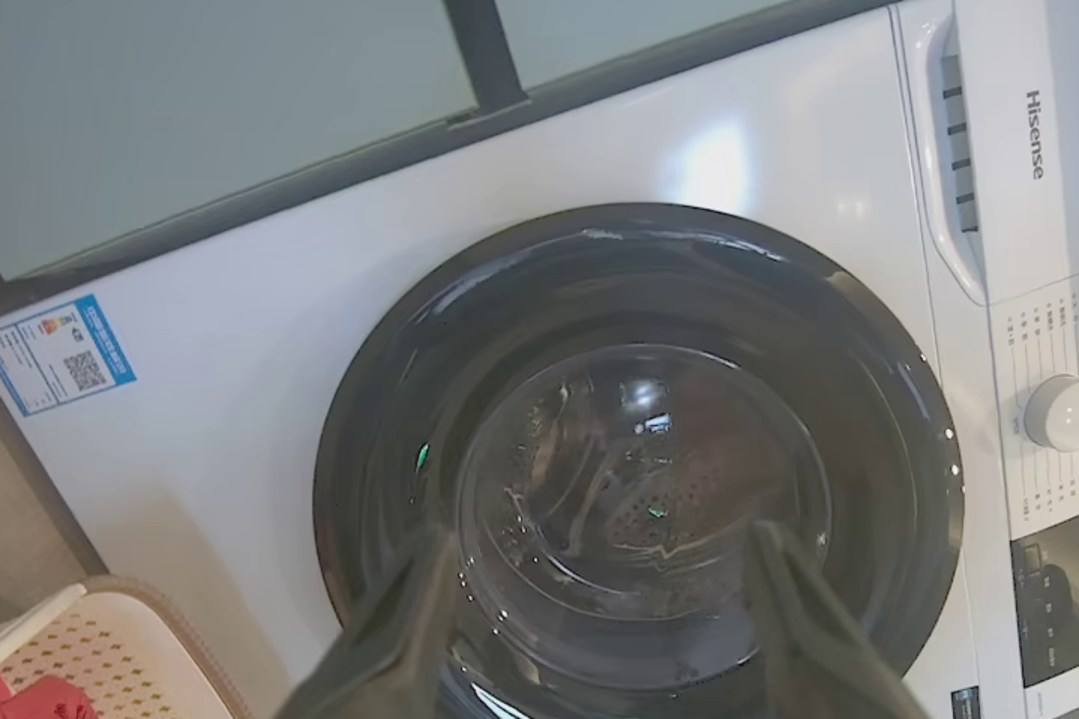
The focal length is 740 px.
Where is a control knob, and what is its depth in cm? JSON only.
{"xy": [1064, 413], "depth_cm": 52.4}
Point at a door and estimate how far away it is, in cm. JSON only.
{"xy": [640, 496], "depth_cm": 58.2}
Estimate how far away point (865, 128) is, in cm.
46.7
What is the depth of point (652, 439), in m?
0.565
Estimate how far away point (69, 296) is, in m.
0.527
